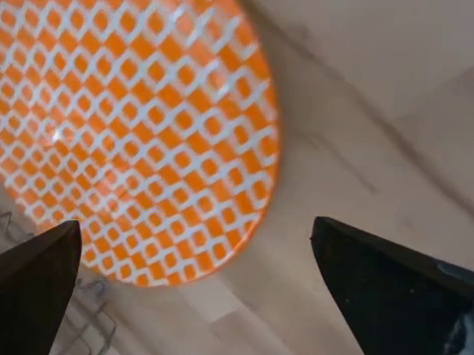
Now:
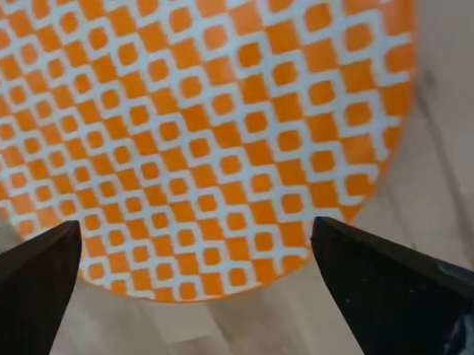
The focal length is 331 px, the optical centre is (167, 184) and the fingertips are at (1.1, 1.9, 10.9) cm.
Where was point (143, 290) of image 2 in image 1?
[160, 279]
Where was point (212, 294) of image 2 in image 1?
[206, 270]
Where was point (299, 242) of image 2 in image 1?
[250, 208]
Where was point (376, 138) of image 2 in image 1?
[260, 102]
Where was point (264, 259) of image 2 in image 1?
[233, 230]
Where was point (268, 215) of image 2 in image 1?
[224, 192]
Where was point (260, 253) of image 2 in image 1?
[229, 226]
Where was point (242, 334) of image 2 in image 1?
[261, 303]
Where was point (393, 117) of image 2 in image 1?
[264, 81]
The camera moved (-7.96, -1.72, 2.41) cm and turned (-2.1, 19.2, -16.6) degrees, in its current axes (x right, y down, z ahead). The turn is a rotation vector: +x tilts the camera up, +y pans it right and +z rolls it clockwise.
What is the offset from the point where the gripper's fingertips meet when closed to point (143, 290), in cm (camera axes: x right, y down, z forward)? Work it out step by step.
Match in image 1: (160, 279)
Lens distortion: small
With the camera's turn undone = (160, 279) rotated by (2.1, -19.2, 16.6) degrees = (18, 250)
Parallax in x = 18 - 143 = -125 px
Pixels from centre = 18 - 167 = -149 px
Depth = (focal length * move right - pixels from centre * move ahead) / parallax = (331 * (-7.96) - (-149) * 2.41) / (-125) = (-2634.76 - (-359.09)) / (-125) = -2275.67 / (-125) = 18.2 cm
Right of the camera = (x - centre x) * depth / focal length = (143 - 167) * 18.2 / 331 = -1.3 cm
Down from the camera = (y - centre y) * depth / focal length = (290 - 184) * 18.2 / 331 = 5.8 cm
Offset = (right, down, depth) - fingertips = (-1.3, 5.8, 18.2) - (1.1, 1.9, 10.9) = (-2.4, 3.9, 7.3) cm
If I closed now, would that point be between the fingertips? no
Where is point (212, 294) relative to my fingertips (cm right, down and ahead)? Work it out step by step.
Match in image 1: (206, 270)
Lens distortion: small
With the camera's turn undone = (206, 270) rotated by (2.1, -19.2, 16.6) degrees = (70, 251)
Parallax in x = 70 - 212 = -142 px
Pixels from centre = 70 - 167 = -97 px
Depth = (focal length * move right - pixels from centre * move ahead) / parallax = (331 * (-7.96) - (-97) * 2.41) / (-142) = (-2634.76 - (-233.77)) / (-142) = -2400.99 / (-142) = 16.9 cm
Right of the camera = (x - centre x) * depth / focal length = (212 - 167) * 16.9 / 331 = 2.3 cm
Down from the camera = (y - centre y) * depth / focal length = (294 - 184) * 16.9 / 331 = 5.6 cm
Offset = (right, down, depth) - fingertips = (2.3, 5.6, 16.9) - (1.1, 1.9, 10.9) = (1.2, 3.7, 6.0) cm
If I closed now, would that point be between the fingertips? no
